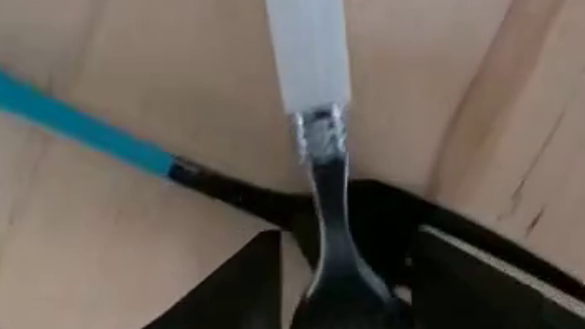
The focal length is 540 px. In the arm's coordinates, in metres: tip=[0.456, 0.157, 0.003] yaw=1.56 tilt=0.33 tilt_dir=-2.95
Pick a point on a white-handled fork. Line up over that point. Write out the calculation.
White-handled fork: pixel (318, 109)
Going straight down, the gripper lands at: (353, 250)
Error right in the picture ≈ -0.007 m
Error up in the picture ≈ 0.028 m
Picture right, in the arm's axes = (cos(yaw), sin(yaw)) = (cos(1.56), sin(1.56)) = (0.011, 1.000)
Picture up, in the arm's axes = (-sin(yaw), cos(yaw)) = (-1.000, 0.011)
Move = error right × picture right + error up × picture up = -0.007 × (0.011, 1.000) + 0.028 × (-1.000, 0.011) = (-0.028, -0.007) m
New position = tip + move = (0.456, 0.157) + (-0.028, -0.007) = (0.428, 0.150) m
Length of the move = √((-0.028)² + (-0.007)²) = 0.029 m
Lined up to begin with (within 0.02 m)? 0.029 ≥ 0.02, so no
